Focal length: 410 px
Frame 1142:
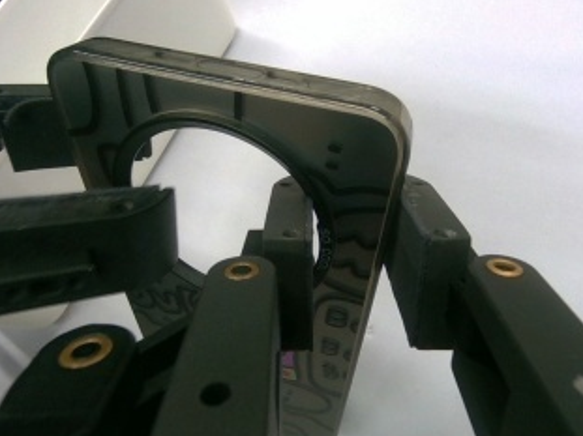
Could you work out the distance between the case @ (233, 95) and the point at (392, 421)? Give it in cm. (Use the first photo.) Roughly 16.9cm.
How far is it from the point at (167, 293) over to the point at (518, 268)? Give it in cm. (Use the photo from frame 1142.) It comes to 9.0cm.
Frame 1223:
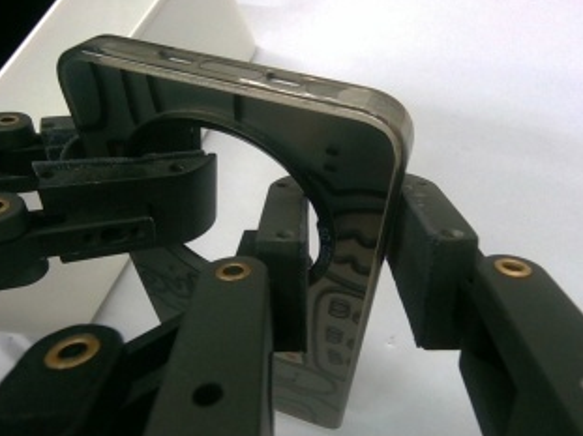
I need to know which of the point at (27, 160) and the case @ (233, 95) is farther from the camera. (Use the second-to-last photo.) The point at (27, 160) is the farther one.
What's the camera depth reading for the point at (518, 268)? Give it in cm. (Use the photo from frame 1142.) Maybe 7.0cm.
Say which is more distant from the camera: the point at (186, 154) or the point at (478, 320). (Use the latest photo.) The point at (186, 154), by depth.
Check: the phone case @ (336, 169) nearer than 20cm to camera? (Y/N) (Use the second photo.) Y
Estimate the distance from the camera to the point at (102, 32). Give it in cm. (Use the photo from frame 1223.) The point at (102, 32) sits about 31.7cm away.
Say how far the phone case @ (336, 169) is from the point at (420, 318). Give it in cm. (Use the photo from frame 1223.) My estimate is 3.5cm.
